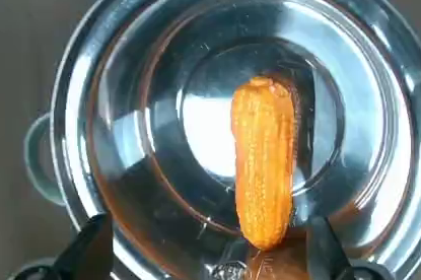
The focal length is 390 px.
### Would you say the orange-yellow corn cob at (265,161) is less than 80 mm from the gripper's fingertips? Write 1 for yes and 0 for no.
0

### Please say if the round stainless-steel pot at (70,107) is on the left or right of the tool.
left

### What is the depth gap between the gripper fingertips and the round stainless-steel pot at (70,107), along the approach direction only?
10.2 cm

